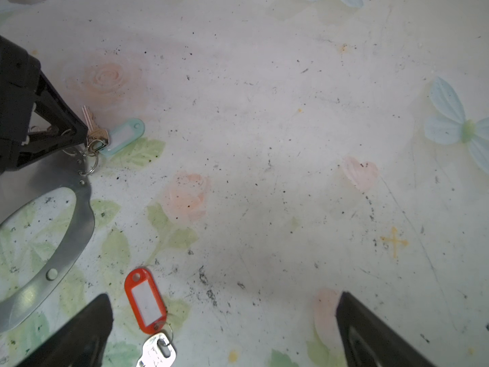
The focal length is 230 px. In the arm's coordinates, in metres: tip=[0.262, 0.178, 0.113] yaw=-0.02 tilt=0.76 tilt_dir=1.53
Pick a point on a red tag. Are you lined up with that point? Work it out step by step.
Red tag: pixel (147, 305)
Going straight down, the gripper lands at: (218, 276)
Gap right in the image ≈ -0.058 m
Gap up in the image ≈ -0.020 m
Image right, in the arm's axes = (cos(yaw), sin(yaw)) = (cos(-0.02), sin(-0.02)) = (1.000, -0.020)
Image up, in the arm's axes = (-sin(yaw), cos(yaw)) = (0.020, 1.000)
Move = gap right × image right + gap up × image up = -0.058 × (1.000, -0.020) + (-0.020) × (0.020, 1.000) = (-0.058, -0.019) m
Target = tip + move = (0.262, 0.178) + (-0.058, -0.019) = (0.204, 0.159) m
Length of the move = √((-0.058)² + (-0.019)²) = 0.061 m
Lined up (within 0.02 m)? 0.061 ≥ 0.02, so no
